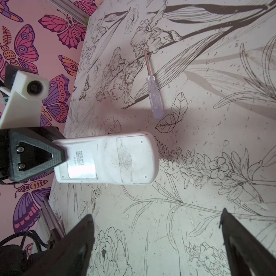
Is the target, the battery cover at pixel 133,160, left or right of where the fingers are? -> Left
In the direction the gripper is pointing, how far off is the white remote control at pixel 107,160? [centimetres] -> Around 8.7cm
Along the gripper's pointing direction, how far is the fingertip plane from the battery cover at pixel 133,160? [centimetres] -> Around 7.8cm
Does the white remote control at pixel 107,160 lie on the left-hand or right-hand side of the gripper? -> Left
